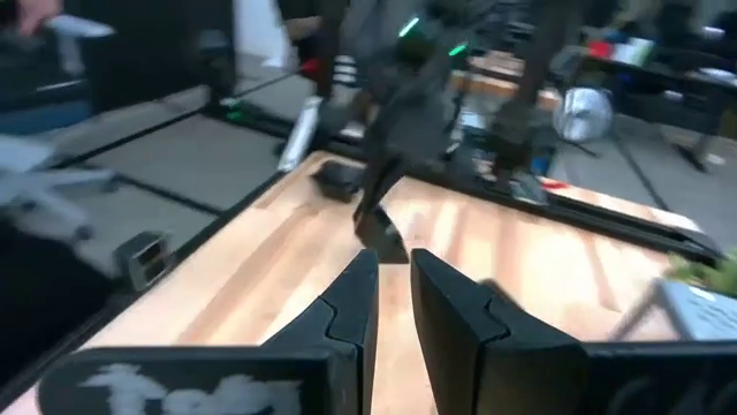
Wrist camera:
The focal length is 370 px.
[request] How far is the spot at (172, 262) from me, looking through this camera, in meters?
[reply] Maybe 0.442 m.
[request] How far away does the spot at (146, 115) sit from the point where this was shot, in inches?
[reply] I'd estimate 110.6 in.
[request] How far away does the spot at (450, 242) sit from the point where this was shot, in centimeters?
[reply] Approximately 56.4 cm.
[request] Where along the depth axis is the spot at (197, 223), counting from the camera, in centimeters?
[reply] Depth: 179.7 cm.
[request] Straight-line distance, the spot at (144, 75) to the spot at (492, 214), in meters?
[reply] I'd say 3.192 m.
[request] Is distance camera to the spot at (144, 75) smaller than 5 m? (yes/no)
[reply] yes
